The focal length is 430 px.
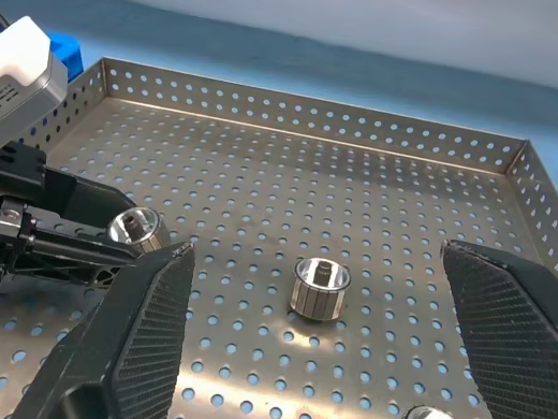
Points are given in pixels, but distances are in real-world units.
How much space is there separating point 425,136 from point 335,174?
97 millimetres

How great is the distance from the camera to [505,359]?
3.07 inches

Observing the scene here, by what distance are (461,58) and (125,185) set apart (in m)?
0.485

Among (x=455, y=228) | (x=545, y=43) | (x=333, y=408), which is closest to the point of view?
(x=333, y=408)

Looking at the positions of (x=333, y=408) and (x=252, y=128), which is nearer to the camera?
(x=333, y=408)

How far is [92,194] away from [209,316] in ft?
0.352

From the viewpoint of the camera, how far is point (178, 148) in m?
0.377

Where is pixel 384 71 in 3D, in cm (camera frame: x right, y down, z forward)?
(13.7, -17.9, 55.1)

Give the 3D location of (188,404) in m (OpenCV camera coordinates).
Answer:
(-0.045, 0.098, 0.212)

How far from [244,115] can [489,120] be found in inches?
11.26

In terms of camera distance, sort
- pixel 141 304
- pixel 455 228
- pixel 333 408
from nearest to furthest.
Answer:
1. pixel 141 304
2. pixel 333 408
3. pixel 455 228

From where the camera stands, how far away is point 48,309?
0.238 m

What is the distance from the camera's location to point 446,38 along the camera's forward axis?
568 mm

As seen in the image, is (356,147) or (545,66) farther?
(545,66)

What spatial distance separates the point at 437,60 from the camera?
0.588 m

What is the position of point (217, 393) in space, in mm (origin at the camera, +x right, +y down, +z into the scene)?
(-32, 95, 218)

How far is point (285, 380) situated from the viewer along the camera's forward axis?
0.230 metres

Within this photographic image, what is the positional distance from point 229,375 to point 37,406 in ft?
0.604

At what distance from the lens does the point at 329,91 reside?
0.490 metres

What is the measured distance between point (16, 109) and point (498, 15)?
573 millimetres

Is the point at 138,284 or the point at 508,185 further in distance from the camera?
the point at 508,185

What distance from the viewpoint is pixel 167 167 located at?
0.356 m

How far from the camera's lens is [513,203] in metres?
0.380
